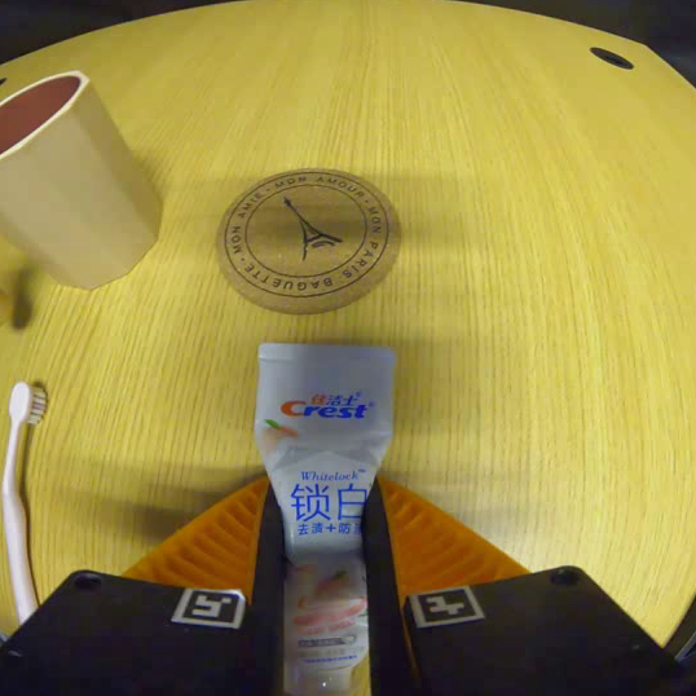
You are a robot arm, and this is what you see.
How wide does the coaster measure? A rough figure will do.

0.09 metres

